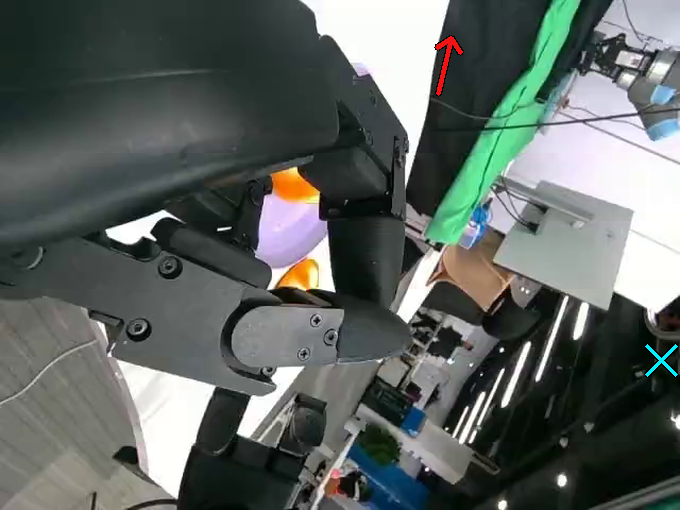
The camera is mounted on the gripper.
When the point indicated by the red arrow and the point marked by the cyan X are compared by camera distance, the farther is the point marked by the cyan X.
